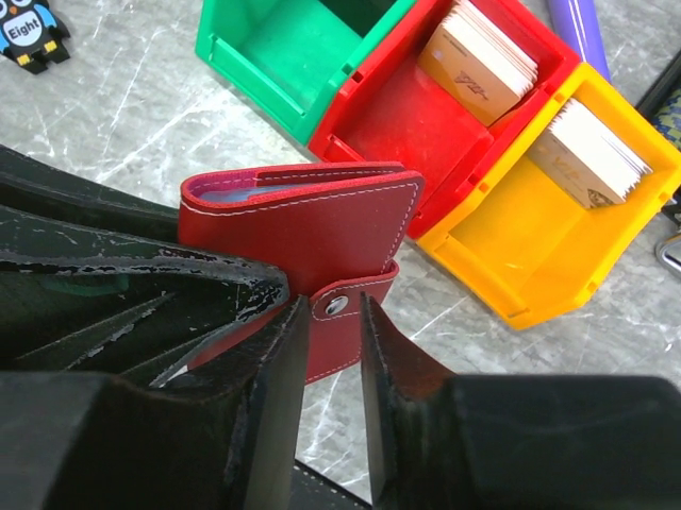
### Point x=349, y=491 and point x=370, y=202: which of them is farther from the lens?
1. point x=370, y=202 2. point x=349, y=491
2

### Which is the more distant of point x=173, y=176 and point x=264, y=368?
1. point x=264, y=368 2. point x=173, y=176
2

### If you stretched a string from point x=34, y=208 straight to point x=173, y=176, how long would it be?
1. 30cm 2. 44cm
1

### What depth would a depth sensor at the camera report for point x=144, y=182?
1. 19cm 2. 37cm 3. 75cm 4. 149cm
2

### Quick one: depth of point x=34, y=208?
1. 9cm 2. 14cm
1

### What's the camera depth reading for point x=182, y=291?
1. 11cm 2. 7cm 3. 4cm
1

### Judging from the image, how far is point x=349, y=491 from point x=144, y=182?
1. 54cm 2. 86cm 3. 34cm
3

